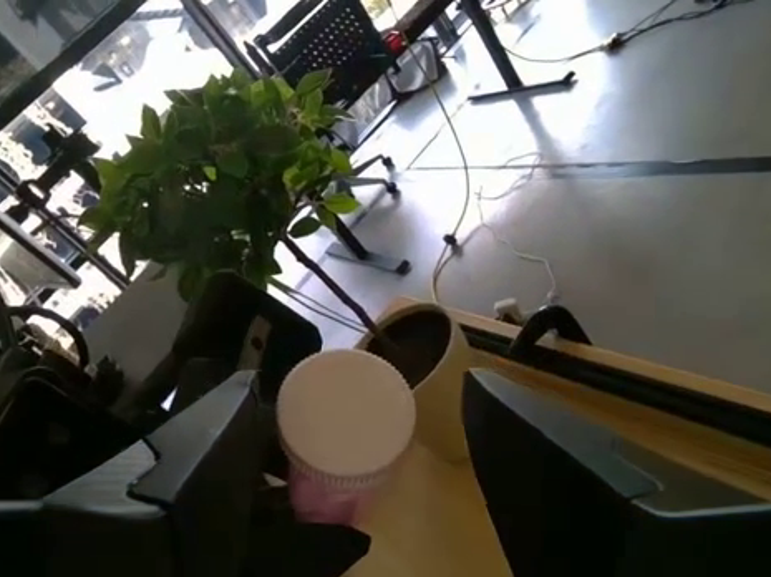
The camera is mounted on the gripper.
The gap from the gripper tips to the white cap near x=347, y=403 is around 1 centimeter.
